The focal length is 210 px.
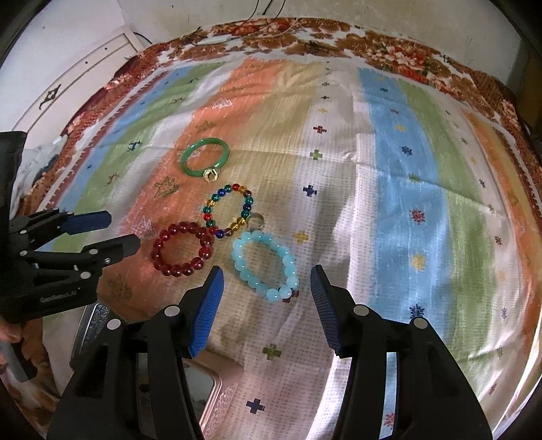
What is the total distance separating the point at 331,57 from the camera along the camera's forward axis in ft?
1.487

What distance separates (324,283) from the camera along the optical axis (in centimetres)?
10.2

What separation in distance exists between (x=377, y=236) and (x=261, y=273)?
0.428ft

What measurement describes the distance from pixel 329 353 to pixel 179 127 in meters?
0.409

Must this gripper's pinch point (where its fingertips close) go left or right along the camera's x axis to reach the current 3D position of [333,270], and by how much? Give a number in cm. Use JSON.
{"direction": "right", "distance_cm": 6.0}

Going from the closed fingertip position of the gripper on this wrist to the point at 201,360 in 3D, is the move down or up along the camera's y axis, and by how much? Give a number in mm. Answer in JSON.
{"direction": "down", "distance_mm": 59}

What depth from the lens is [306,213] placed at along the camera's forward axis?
225 millimetres

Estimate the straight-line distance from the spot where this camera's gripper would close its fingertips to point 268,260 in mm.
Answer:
77

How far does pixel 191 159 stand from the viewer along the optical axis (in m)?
0.287

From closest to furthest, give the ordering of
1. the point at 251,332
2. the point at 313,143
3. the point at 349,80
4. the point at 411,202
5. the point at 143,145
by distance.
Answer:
the point at 251,332, the point at 411,202, the point at 313,143, the point at 143,145, the point at 349,80

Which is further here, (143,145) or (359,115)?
(143,145)

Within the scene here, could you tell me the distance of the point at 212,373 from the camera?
0.326 feet

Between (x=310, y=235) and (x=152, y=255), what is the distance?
181 millimetres

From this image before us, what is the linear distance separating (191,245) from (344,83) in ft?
1.452

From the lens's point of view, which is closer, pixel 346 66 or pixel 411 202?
pixel 411 202

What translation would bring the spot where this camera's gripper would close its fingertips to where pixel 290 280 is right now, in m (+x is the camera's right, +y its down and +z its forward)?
(0.018, 0.019, 0.063)

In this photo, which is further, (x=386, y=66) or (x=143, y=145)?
(x=386, y=66)

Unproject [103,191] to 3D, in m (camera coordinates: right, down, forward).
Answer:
(-0.294, -0.054, 0.278)

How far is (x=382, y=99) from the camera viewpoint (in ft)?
1.104

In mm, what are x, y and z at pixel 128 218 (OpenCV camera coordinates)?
(-198, -5, 244)

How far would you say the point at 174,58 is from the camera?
1.940 ft

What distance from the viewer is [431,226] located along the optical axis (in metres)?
0.203

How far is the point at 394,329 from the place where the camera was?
66 mm

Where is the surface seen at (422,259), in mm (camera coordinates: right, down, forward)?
(173, 43, 188)

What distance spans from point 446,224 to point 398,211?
3.24 inches

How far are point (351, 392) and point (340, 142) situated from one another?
11.40 inches

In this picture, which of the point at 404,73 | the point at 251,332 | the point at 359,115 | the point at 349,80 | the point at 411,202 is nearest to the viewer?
the point at 251,332
